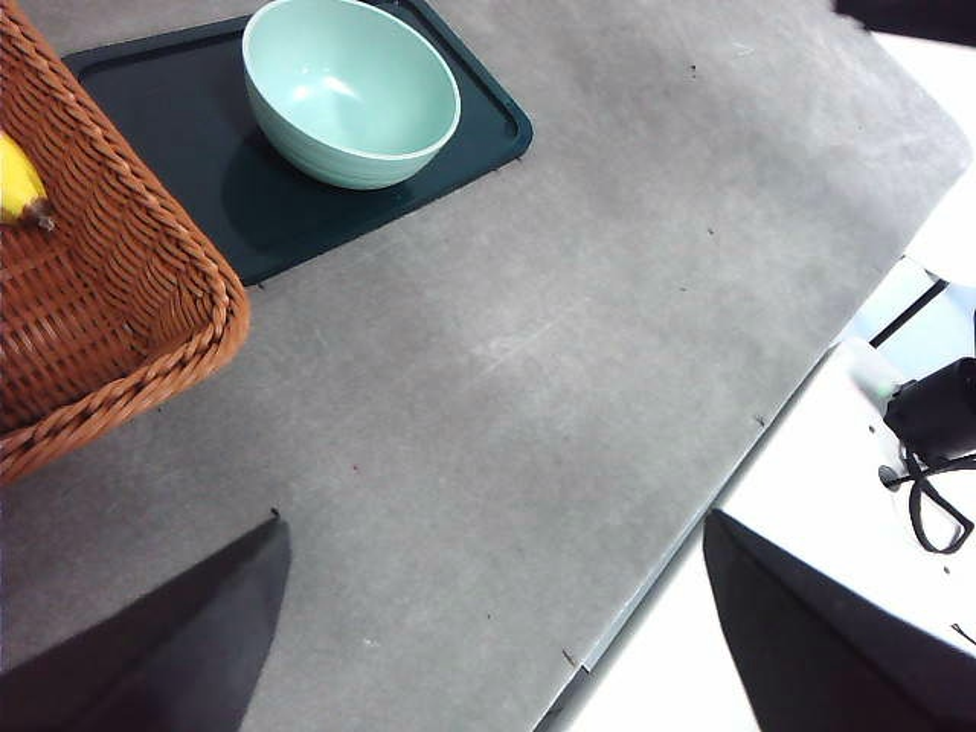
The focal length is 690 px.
Question: How should I move — left/right, up/down — so the gripper aims at the yellow banana, in m? A rough figure will do.
Answer: left: 0.20 and up: 0.03

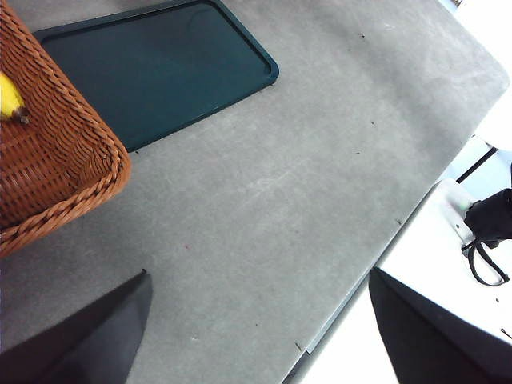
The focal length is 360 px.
Question: How should I move — left/right, up/down — so the gripper aims at the yellow banana, in m? A rough figure will do.
Answer: left: 0.20 and up: 0.03

